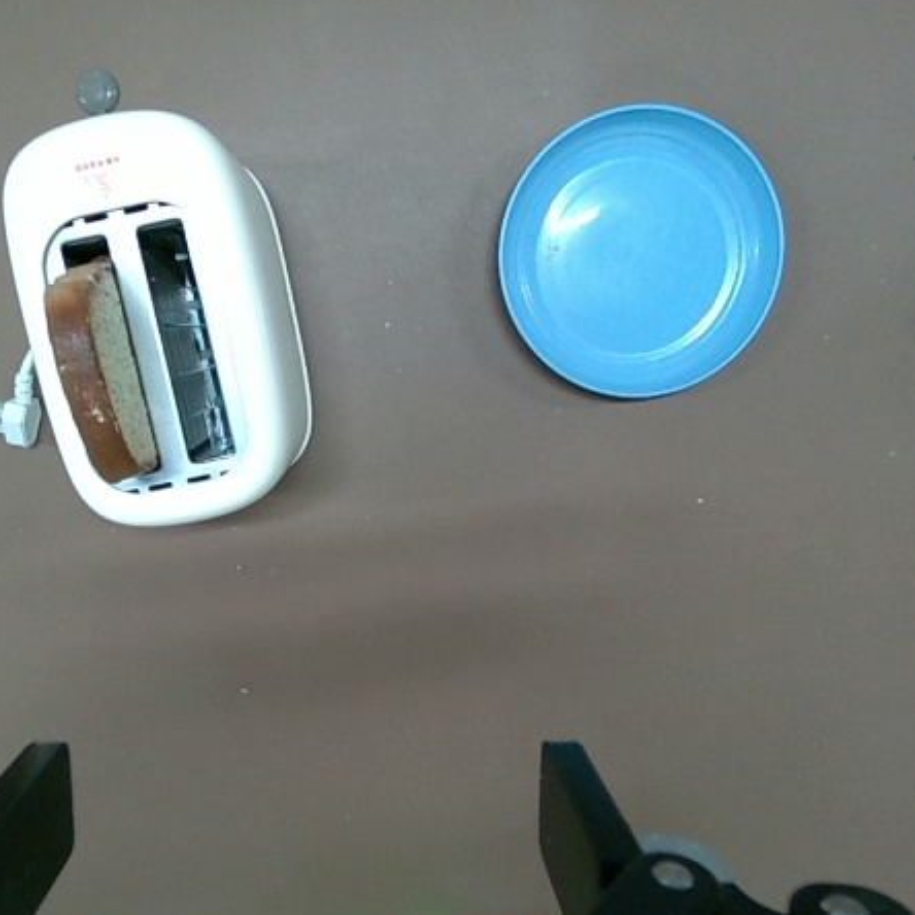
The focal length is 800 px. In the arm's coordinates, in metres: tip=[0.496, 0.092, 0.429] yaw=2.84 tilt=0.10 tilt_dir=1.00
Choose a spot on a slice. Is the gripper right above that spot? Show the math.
Slice: at (85, 306)
Spot straight below the gripper: (360, 435)
Offset right in the image ≈ -0.120 m
Offset up in the image ≈ 0.095 m
Image right, in the arm's axes = (cos(yaw), sin(yaw)) = (cos(2.84), sin(2.84)) = (-0.955, 0.297)
Image up, in the arm's axes = (-sin(yaw), cos(yaw)) = (-0.297, -0.955)
Move = offset right × image right + offset up × image up = -0.120 × (-0.955, 0.297) + 0.095 × (-0.297, -0.955) = (0.086, -0.126) m
New position = tip + move = (0.496, 0.092) + (0.086, -0.126) = (0.582, -0.034) m
Length of the move = √(0.086² + (-0.126)²) = 0.153 m
Lined up (within 0.02 m)? 0.153 ≥ 0.02, so no
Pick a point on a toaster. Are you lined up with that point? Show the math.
Toaster: at (139, 190)
Spot straight below the gripper: (360, 435)
Offset right in the image ≈ -0.109 m
Offset up in the image ≈ 0.155 m
Image right, in the arm's axes = (cos(yaw), sin(yaw)) = (cos(2.84), sin(2.84)) = (-0.955, 0.297)
Image up, in the arm's axes = (-sin(yaw), cos(yaw)) = (-0.297, -0.955)
Move = offset right × image right + offset up × image up = -0.109 × (-0.955, 0.297) + 0.155 × (-0.297, -0.955) = (0.058, -0.180) m
New position = tip + move = (0.496, 0.092) + (0.058, -0.180) = (0.554, -0.088) m
Length of the move = √(0.058² + (-0.180)²) = 0.189 m
Lined up (within 0.02 m)? 0.189 ≥ 0.02, so no
